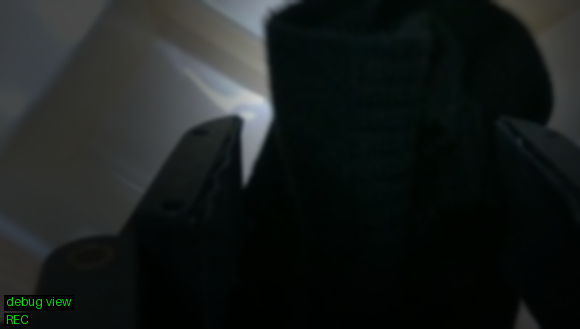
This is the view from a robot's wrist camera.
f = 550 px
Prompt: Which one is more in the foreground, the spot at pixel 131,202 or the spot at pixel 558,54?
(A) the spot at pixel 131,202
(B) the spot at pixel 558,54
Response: B

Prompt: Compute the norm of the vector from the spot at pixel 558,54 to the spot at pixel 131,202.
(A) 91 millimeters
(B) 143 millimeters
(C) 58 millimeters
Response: B

